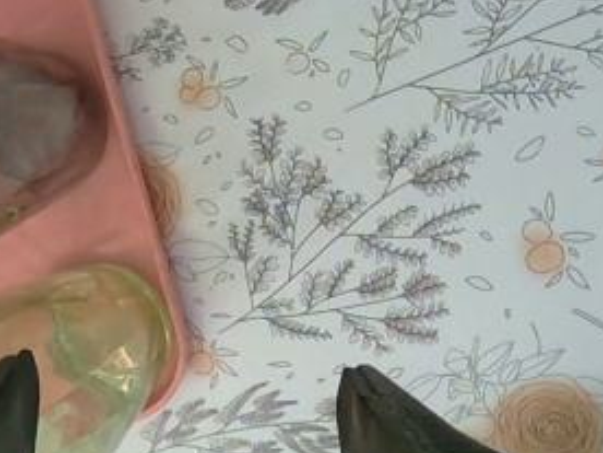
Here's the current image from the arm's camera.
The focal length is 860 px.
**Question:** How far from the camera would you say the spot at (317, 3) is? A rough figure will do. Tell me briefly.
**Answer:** It's roughly 0.32 meters from the lens.

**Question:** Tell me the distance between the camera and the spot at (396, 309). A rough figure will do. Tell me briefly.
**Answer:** It's about 0.33 meters away.

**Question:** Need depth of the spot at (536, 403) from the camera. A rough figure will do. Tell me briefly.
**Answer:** Estimated at 0.33 meters.

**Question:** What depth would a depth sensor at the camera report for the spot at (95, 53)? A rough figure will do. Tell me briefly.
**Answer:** The depth is 0.33 meters.

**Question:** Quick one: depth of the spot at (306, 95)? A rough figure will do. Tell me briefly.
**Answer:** The depth is 0.32 meters.

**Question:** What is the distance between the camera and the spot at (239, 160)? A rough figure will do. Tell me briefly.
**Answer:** It's about 0.33 meters away.

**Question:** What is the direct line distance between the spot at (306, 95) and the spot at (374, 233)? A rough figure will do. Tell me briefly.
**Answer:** Around 0.06 meters, point to point.

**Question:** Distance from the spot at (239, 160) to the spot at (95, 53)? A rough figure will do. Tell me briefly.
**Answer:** About 0.07 meters apart.

